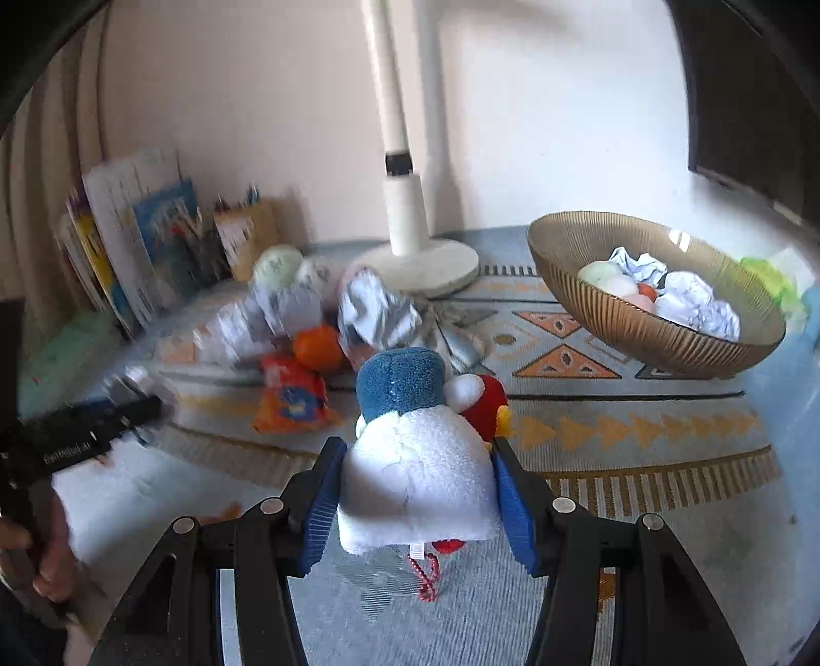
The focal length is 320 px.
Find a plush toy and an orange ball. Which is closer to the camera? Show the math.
Plush toy: at (418, 464), depth ≈ 9.8 cm
Orange ball: at (318, 349), depth ≈ 21.2 cm
Depths: 9.8 < 21.2
Closer to the camera: plush toy
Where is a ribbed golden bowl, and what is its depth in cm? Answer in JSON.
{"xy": [631, 320], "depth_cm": 14.8}
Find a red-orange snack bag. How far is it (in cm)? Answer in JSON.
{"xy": [290, 400], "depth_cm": 19.2}
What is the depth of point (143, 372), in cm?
17.5
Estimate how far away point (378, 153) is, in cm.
36.2
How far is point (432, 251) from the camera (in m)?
0.371
